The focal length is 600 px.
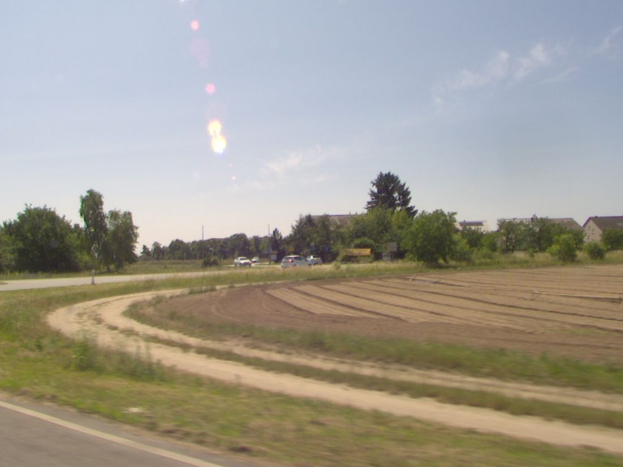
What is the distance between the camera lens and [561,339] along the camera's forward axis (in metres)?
13.1

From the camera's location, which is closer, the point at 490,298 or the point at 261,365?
the point at 261,365

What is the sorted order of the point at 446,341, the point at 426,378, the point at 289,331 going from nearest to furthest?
the point at 426,378
the point at 446,341
the point at 289,331

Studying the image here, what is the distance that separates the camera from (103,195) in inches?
2823

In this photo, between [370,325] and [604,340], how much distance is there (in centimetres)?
517

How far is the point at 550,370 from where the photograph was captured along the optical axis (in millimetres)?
9484

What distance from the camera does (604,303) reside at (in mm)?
23256

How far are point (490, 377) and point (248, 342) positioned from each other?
221 inches

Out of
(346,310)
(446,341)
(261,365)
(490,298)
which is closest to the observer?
(261,365)

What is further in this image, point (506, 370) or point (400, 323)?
point (400, 323)

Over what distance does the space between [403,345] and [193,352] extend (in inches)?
168

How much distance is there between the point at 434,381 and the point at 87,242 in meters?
67.3

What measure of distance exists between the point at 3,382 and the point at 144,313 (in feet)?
41.4

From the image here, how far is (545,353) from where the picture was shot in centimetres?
1061

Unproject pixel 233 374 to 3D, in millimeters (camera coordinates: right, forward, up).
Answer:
(-1330, 9867, -2295)

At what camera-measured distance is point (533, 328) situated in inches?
582

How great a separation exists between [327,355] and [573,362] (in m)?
4.32

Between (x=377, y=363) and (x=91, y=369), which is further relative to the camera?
(x=377, y=363)

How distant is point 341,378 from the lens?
9244 millimetres

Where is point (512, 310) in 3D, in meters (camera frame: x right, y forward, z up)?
(6.98, 21.55, -2.59)

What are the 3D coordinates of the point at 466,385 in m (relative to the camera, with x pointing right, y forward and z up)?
(2.23, 8.83, -2.13)

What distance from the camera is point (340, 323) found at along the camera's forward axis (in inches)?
633

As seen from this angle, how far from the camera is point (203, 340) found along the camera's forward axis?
1415cm
